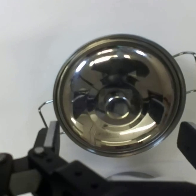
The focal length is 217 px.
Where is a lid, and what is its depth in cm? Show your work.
Position in the image: (91, 127)
Endpoints: (92, 41), (147, 149)
Apparent span = sqrt((147 - 92)**2 + (149 - 41)**2) = 121 px
Actual span ~ 9.4 cm
Depth = focal length * actual span / apparent span = 217 * 9.4 / 121 = 16.9 cm
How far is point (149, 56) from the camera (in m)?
0.15
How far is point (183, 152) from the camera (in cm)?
15.4
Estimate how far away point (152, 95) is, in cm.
16.1
